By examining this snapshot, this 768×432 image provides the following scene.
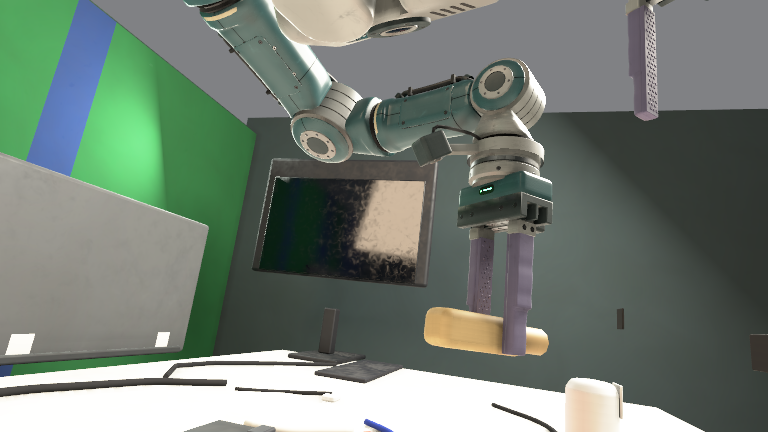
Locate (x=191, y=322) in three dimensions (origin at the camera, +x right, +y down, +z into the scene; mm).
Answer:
(-1296, 717, 2830)

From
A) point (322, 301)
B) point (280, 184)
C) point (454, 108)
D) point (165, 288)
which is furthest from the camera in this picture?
point (322, 301)

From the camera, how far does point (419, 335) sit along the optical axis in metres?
2.712

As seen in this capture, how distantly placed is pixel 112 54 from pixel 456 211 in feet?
7.119

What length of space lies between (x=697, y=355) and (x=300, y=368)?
218.2cm

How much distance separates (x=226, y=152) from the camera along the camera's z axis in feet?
10.148

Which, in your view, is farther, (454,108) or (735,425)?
(735,425)

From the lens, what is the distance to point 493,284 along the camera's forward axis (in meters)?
2.673

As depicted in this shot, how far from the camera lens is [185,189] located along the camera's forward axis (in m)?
2.717

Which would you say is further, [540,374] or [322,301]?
[322,301]

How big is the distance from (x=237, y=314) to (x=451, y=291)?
1.571 metres

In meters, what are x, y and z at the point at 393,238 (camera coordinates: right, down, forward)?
(0.045, 0.107, 1.999)

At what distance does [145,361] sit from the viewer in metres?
2.477

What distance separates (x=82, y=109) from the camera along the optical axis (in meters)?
2.038

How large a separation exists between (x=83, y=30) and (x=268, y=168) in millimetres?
1506

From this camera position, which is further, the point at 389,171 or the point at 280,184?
the point at 280,184

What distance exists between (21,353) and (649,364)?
2.758 metres

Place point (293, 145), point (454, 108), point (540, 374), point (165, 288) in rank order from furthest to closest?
point (293, 145) → point (540, 374) → point (165, 288) → point (454, 108)

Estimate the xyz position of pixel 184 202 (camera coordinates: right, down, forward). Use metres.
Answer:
(-1.288, -0.087, 2.714)

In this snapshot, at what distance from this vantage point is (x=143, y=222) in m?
1.349

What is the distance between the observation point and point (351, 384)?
50.94 inches

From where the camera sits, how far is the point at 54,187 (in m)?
1.078

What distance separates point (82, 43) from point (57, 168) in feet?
2.030
